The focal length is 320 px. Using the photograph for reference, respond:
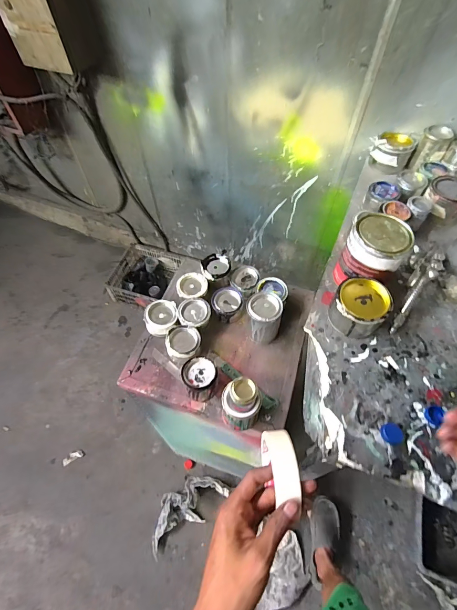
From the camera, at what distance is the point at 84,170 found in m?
1.599

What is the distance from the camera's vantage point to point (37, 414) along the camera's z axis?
4.832ft

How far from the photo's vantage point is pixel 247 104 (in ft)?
3.235

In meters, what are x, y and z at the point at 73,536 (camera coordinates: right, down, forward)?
(-0.592, 0.885, 1.229)

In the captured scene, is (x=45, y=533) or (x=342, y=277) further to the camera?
(x=45, y=533)

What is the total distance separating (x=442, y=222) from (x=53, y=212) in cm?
215.1

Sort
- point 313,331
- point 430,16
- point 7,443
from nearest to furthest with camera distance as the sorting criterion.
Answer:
point 313,331 → point 430,16 → point 7,443

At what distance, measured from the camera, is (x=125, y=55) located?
0.999 metres

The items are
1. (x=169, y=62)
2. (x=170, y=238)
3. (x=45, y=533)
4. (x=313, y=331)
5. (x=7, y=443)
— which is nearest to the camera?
(x=313, y=331)

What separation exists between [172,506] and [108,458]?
35.2 cm

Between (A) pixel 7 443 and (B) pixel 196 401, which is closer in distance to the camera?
(B) pixel 196 401

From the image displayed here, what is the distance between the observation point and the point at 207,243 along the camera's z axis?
1653 millimetres

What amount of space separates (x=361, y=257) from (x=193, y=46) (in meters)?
0.801

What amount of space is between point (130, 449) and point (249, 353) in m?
0.951

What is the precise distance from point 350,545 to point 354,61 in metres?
1.569

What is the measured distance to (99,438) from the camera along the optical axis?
4.621ft

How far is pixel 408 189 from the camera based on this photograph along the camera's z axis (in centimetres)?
78.6

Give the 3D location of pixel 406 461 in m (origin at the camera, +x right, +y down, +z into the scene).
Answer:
(0.279, 0.245, 0.503)

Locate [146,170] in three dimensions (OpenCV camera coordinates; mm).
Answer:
(-354, -581, 1390)

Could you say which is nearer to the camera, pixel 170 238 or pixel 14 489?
pixel 14 489

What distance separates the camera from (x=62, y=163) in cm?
158.7

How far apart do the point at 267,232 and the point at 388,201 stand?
0.704 m

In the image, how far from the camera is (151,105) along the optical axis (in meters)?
1.130
